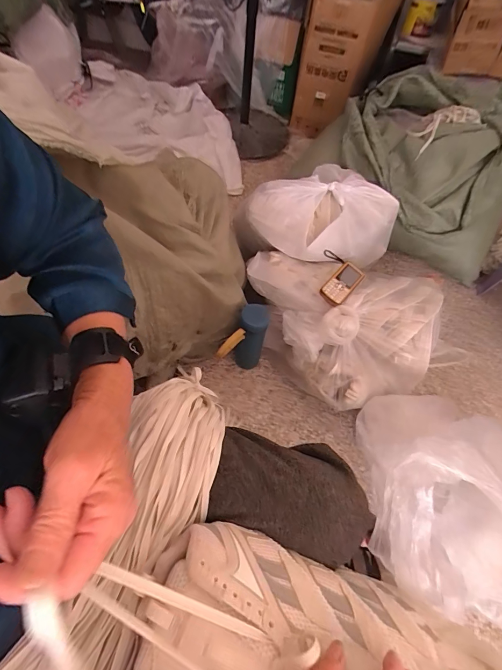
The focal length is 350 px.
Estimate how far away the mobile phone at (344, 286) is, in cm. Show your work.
Edge pixels: (356, 267), (327, 301)
Physical size across the view ≈ 9.8 cm
Size in the image = √((356 − 327)² + (301 − 267)²) = 45 px
Distance = focal length × physical size / size in the image = 350 × 9.8 / 45 = 76.2 cm
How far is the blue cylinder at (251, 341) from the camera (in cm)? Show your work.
Edge pixels: (258, 304), (245, 369)
Physical size across the view ≈ 16.6 cm
Size in the image = √((258 − 245)² + (369 − 304)²) = 66 px
Distance = focal length × physical size / size in the image = 350 × 16.6 / 66 = 88.0 cm
